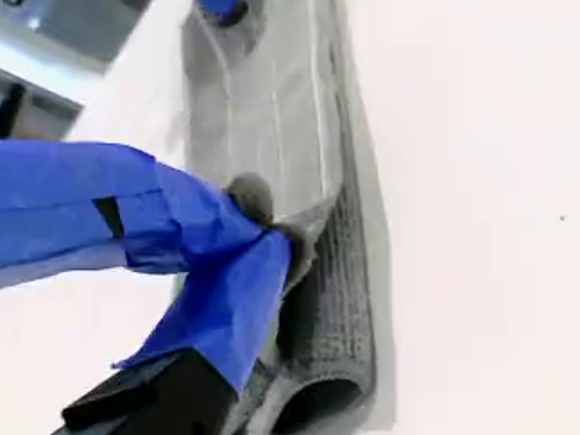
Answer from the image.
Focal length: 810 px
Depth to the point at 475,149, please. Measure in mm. About 223 mm.
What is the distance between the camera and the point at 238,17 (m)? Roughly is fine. About 0.42 m.
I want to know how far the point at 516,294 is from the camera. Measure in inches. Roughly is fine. About 7 in.
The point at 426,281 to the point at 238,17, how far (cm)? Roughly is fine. About 24 cm.
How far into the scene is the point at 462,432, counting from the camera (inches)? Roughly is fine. About 7 in.
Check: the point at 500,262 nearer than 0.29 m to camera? Yes.
